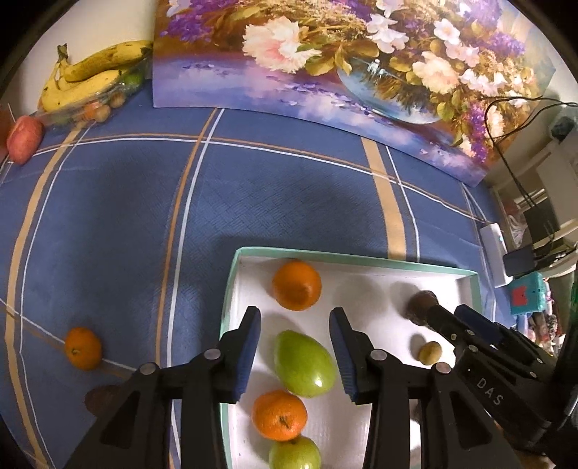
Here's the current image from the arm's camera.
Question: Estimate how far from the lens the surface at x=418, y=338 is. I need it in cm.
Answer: 20 cm.

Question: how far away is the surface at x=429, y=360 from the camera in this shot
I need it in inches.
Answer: 7 in.

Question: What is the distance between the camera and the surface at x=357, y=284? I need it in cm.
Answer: 20 cm.

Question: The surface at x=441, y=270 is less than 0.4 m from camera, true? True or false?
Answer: True.

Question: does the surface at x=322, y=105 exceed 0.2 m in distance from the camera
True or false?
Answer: True.

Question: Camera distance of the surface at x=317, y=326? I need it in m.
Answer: 0.17 m.

